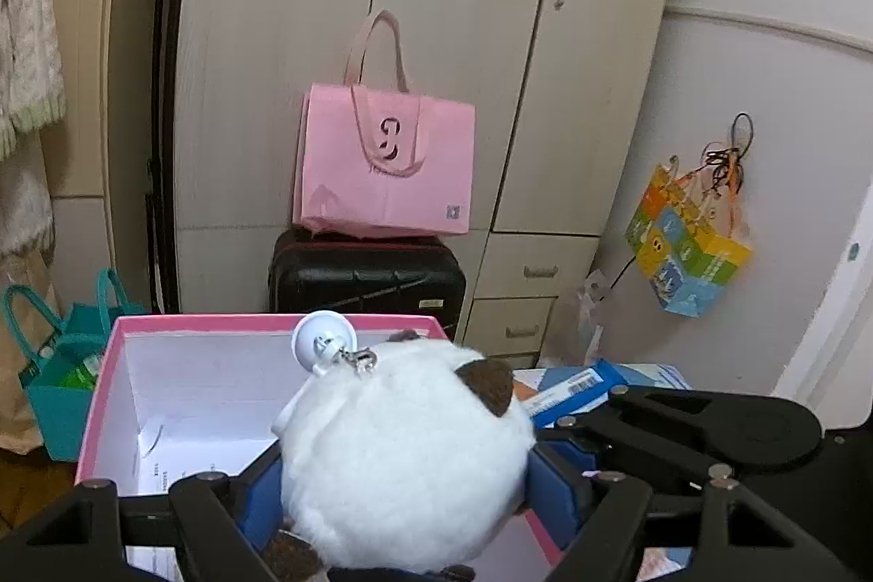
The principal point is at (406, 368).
Locate the round white plush toy in 3D relative to the camera. Output x, y, z in inches, where the axes are x forward, y right, z up.
[5.0, 0.0, -1.3]

